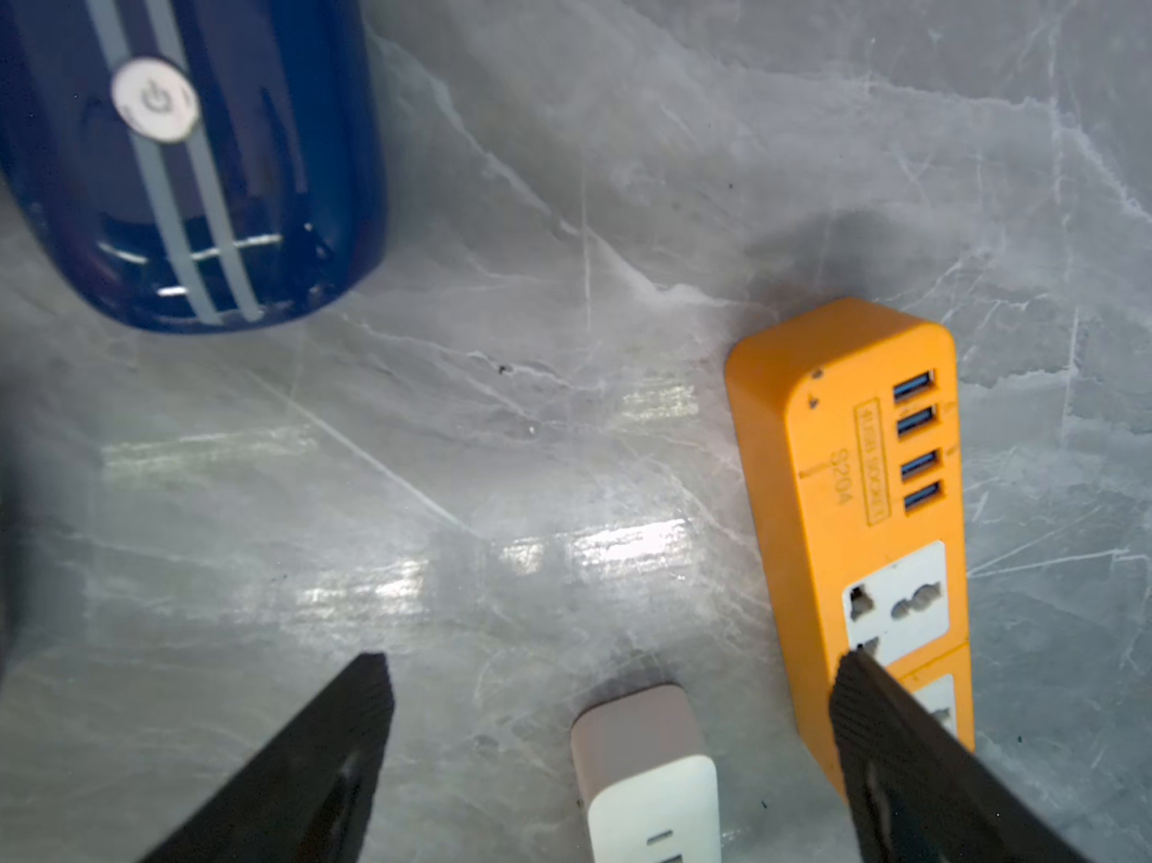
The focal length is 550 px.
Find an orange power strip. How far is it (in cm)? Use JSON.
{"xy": [841, 384], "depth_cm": 13.0}
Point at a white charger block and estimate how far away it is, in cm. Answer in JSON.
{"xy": [641, 762], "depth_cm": 15.9}
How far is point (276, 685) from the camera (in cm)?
14.5
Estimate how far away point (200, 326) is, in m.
0.095
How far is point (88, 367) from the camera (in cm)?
11.4
